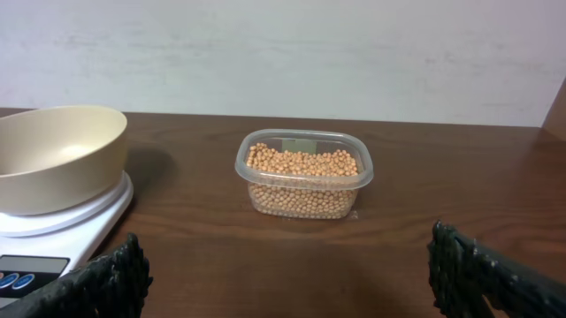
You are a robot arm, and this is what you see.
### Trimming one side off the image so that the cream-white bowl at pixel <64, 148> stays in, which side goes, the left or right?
right

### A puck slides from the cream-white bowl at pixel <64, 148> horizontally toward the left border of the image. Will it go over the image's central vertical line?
no

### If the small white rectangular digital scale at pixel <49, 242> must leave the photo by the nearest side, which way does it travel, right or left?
left

